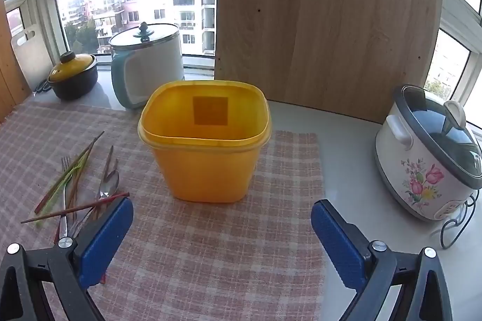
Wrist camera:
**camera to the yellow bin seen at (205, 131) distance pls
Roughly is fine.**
317 millimeters

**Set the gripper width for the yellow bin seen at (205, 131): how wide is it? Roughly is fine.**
123 millimeters

